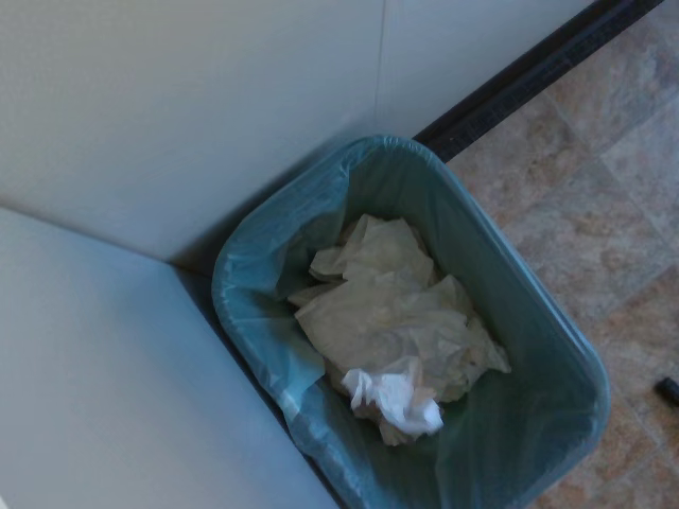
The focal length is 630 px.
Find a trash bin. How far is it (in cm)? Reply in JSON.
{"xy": [528, 423], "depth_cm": 64.8}
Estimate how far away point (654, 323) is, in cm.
93.6
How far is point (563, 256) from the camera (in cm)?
94.2
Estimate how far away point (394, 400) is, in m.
0.681
